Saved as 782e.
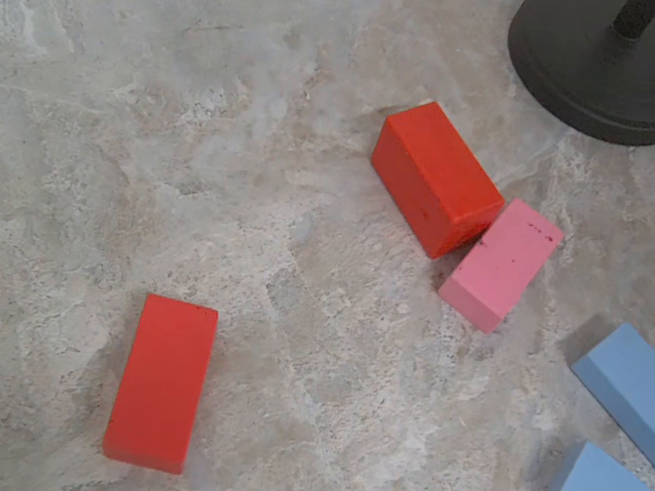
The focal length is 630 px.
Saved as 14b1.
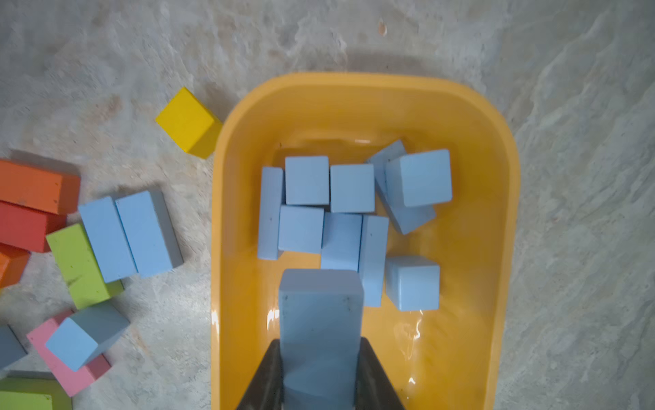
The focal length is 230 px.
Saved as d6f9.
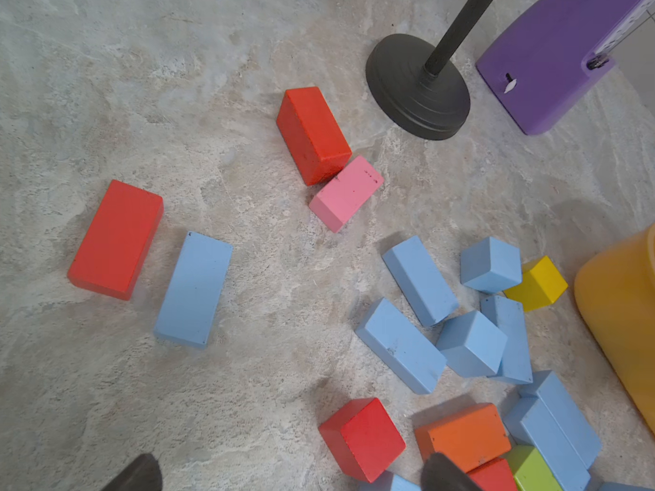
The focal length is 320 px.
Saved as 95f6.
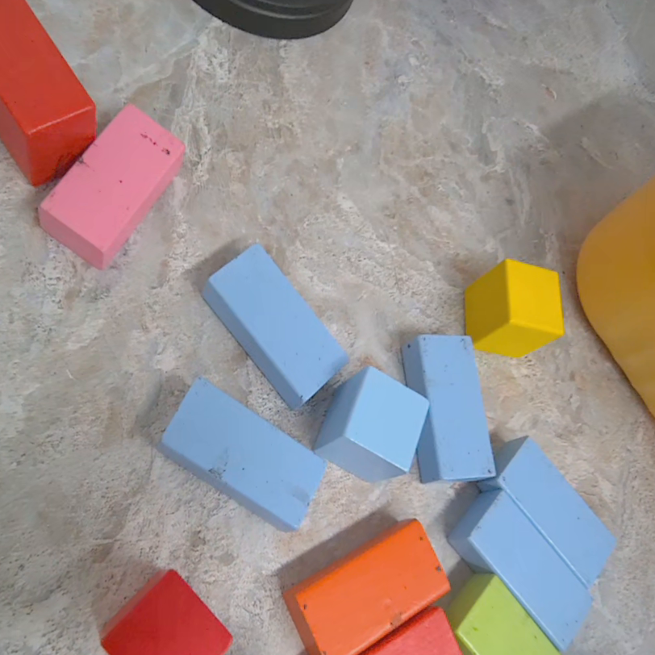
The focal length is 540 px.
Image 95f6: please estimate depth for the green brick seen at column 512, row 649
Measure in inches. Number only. 8.2
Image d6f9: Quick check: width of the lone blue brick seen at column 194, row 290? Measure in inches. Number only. 1.1
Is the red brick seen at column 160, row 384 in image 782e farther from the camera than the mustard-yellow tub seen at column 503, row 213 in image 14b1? Yes.
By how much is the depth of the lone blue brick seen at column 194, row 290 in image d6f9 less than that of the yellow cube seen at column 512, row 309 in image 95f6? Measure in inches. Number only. 2.1
